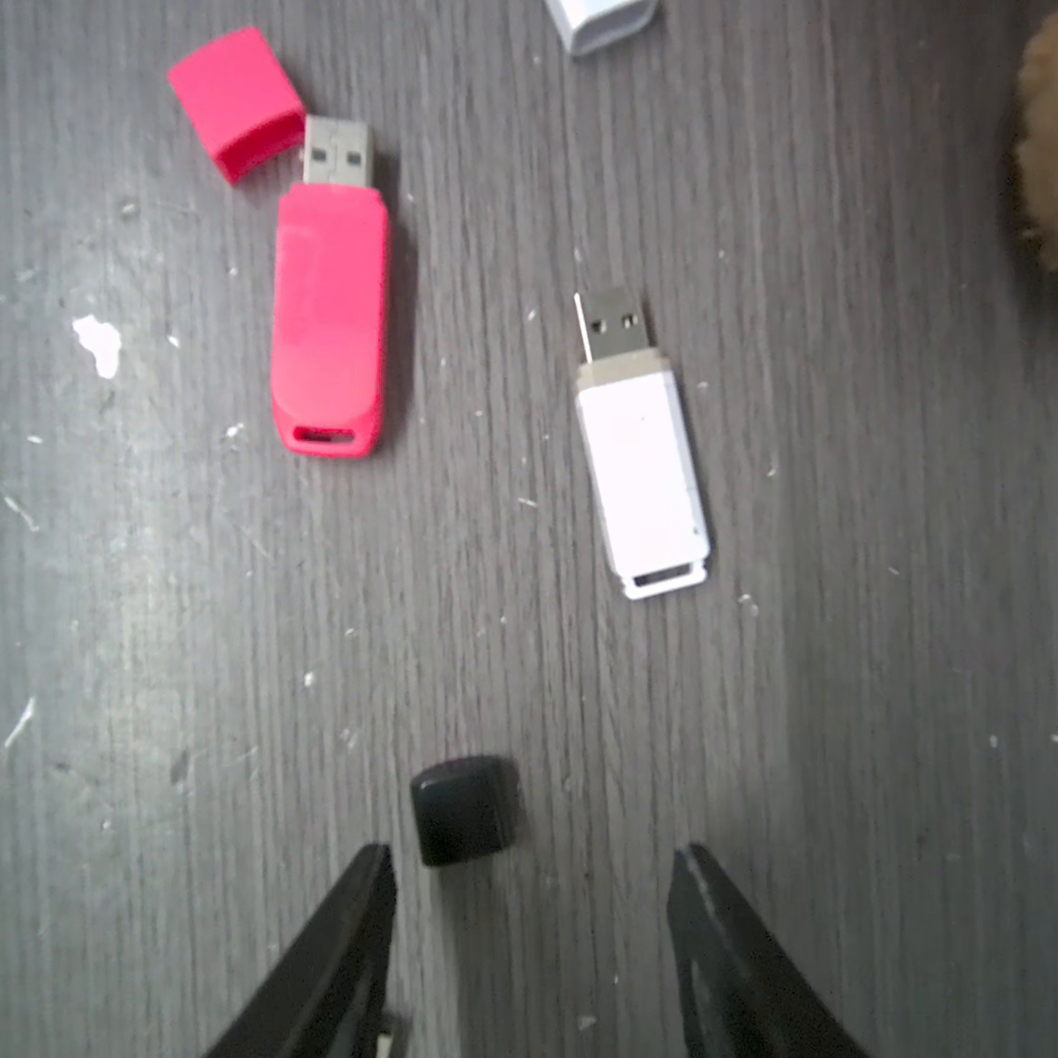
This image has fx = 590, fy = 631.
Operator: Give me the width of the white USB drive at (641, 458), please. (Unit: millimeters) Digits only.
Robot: 19
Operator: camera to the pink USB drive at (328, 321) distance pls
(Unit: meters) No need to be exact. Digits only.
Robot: 0.10
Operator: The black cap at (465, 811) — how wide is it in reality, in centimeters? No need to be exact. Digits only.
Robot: 2
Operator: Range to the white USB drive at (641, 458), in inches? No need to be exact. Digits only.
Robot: 4
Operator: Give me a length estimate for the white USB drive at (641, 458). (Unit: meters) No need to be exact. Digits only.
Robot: 0.06
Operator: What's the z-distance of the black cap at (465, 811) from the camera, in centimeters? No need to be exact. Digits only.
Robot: 11
